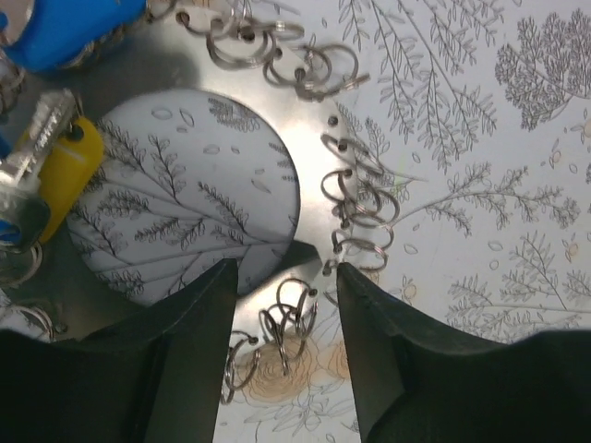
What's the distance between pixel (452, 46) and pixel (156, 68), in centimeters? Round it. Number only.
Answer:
12
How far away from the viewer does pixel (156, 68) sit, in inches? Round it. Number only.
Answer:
5
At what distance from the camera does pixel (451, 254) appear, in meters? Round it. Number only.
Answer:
0.19
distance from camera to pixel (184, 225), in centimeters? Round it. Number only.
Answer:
14
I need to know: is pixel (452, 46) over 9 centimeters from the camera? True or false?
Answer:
True
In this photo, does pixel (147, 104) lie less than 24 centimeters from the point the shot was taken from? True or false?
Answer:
True
